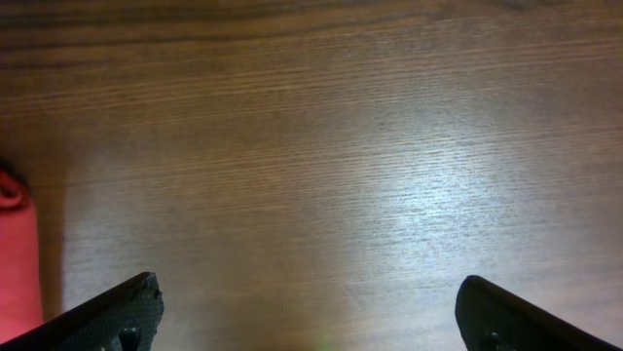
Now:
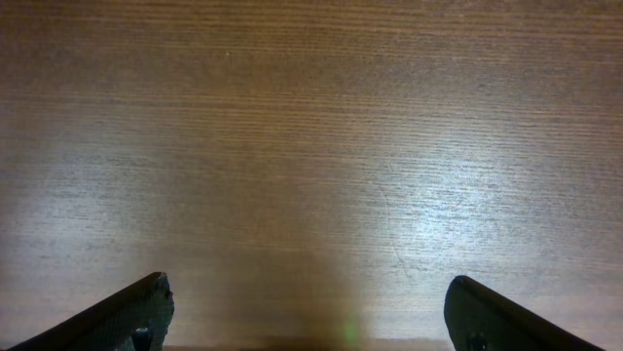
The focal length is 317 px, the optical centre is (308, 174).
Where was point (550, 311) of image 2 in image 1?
hidden
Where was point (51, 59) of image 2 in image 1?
out of view
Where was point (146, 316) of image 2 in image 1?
on the gripper
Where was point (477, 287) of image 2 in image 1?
on the gripper
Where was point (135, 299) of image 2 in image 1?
on the gripper
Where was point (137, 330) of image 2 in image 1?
on the gripper
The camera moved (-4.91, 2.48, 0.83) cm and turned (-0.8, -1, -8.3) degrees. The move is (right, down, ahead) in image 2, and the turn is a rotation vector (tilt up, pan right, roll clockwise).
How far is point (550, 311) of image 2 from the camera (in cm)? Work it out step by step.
Same point in image 1: hidden, so can't triangulate
Estimated depth ≈ 26.4 cm
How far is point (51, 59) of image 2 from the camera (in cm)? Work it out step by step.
Same point in image 1: out of view, so can't triangulate
Estimated depth ≈ 17.8 cm
